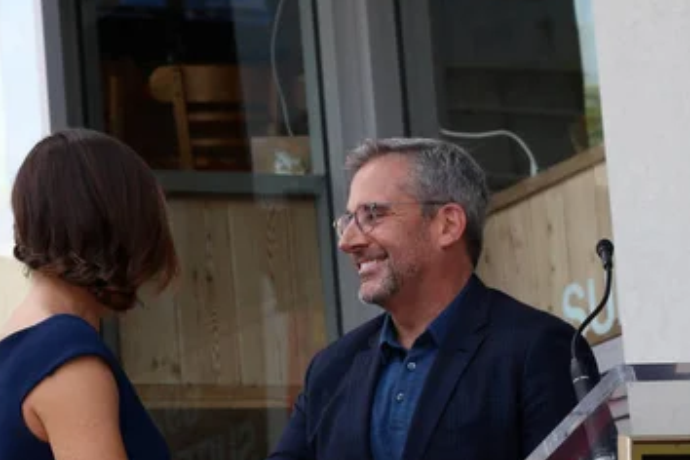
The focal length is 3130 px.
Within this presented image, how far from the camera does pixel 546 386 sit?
569 cm

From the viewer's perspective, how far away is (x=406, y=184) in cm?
617

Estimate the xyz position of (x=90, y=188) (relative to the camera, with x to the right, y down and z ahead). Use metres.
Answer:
(-0.40, -0.07, 4.93)

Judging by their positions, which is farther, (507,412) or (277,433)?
(277,433)

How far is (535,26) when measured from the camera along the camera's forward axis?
1009 centimetres

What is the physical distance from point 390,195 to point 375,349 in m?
0.31

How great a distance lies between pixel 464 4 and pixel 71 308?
5.50 metres

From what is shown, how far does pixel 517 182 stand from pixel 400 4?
104 centimetres

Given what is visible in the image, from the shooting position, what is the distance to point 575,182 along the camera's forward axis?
956cm

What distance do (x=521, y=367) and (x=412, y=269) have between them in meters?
0.39

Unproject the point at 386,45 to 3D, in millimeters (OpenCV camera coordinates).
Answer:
(142, -624, 10619)

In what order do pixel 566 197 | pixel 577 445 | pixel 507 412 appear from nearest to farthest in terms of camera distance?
pixel 577 445 → pixel 507 412 → pixel 566 197

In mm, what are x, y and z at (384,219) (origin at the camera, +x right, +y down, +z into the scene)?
(78, -21, 6119)

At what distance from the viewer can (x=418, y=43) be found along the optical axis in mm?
10606

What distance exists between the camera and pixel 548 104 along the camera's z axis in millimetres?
9964

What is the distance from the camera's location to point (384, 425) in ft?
19.4

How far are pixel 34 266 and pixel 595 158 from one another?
4.68 metres

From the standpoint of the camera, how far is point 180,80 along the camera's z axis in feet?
35.0

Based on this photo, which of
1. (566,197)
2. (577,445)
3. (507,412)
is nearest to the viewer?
(577,445)

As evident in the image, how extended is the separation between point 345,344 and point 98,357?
1.37 metres

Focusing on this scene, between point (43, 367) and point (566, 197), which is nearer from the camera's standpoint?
point (43, 367)

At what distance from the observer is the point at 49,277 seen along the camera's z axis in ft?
16.5
